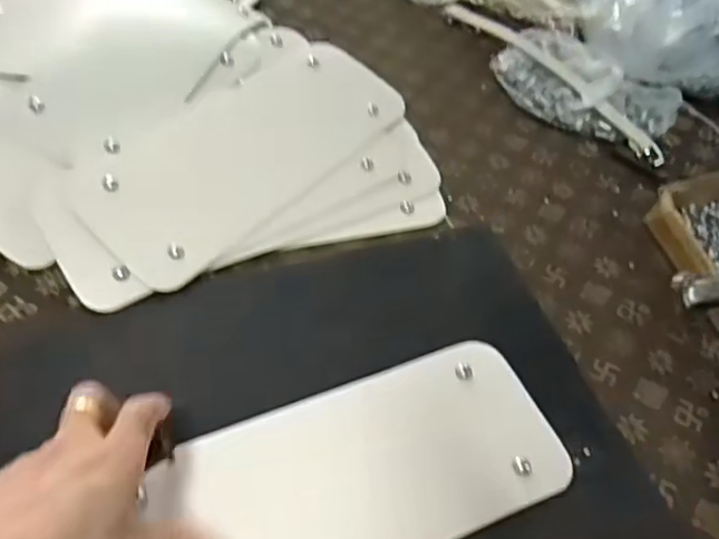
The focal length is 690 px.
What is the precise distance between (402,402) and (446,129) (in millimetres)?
304

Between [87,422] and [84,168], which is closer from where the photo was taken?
[87,422]

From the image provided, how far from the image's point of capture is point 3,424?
0.452m

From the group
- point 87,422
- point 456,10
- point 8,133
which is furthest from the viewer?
point 456,10

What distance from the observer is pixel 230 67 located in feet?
2.132

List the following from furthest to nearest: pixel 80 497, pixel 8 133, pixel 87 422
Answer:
pixel 8 133
pixel 87 422
pixel 80 497

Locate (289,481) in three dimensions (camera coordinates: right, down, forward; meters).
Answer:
(-0.046, 0.141, 0.457)

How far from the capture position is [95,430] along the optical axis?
0.364 meters

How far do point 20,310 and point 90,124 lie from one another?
0.552 ft

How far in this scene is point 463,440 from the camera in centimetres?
46.9

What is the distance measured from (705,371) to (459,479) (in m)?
0.213

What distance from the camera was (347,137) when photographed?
24.54 inches

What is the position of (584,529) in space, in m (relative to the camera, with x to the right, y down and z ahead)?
(0.141, 0.163, 0.433)

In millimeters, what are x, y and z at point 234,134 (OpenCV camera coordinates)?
(-110, -120, 611)

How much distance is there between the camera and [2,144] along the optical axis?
0.564 m

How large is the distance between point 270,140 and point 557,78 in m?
0.302

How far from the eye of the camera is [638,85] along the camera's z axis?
2.274ft

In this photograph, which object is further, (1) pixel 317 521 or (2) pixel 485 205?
(2) pixel 485 205

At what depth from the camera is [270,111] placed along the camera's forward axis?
24.71 inches

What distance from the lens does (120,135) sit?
0.582 meters

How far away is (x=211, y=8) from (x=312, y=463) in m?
0.479

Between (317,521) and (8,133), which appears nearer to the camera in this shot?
(317,521)

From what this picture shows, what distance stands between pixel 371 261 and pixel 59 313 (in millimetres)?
240
